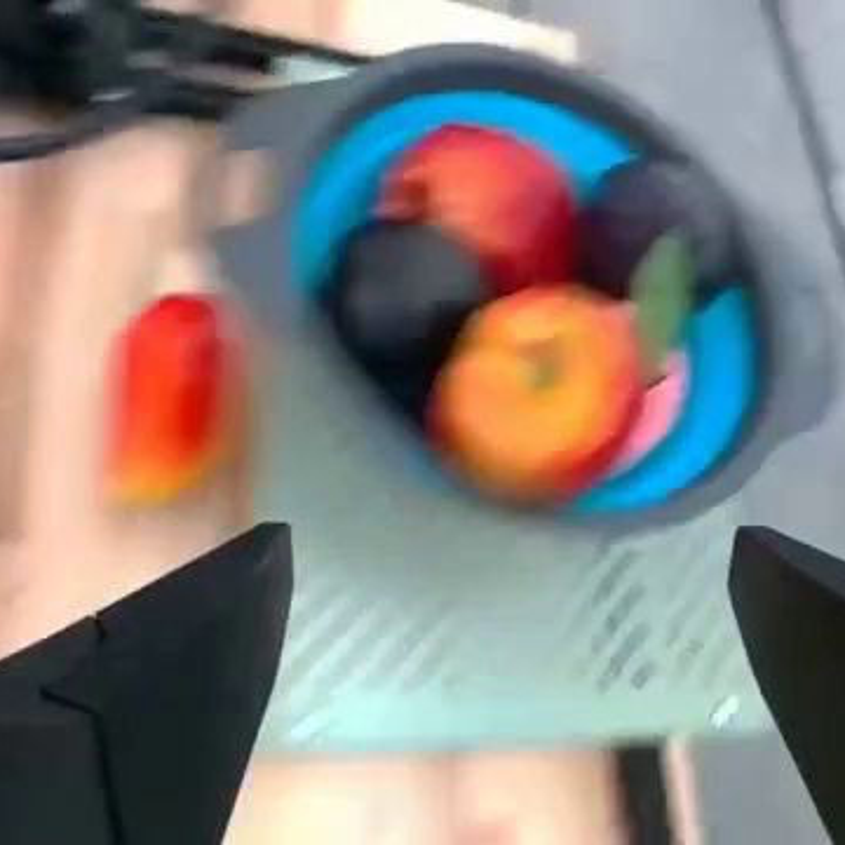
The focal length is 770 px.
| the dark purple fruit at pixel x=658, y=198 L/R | Right |
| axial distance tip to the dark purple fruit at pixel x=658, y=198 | 8 inches |
